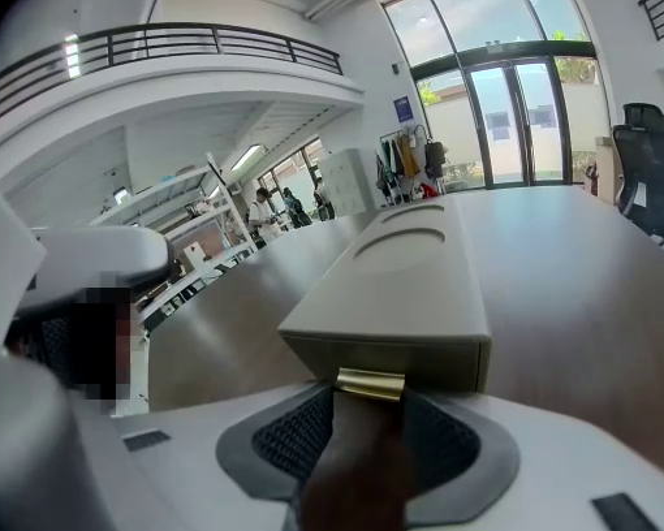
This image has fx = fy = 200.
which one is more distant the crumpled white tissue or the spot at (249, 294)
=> No crumpled white tissue in this image
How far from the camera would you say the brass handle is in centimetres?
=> 8.4 centimetres
